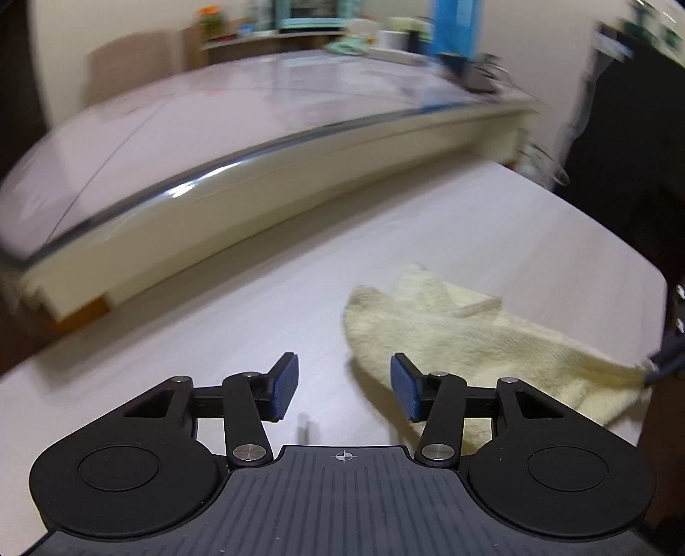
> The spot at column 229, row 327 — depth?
approx. 23.5 cm
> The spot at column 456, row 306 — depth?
approx. 22.9 cm
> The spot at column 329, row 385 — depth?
approx. 20.6 cm
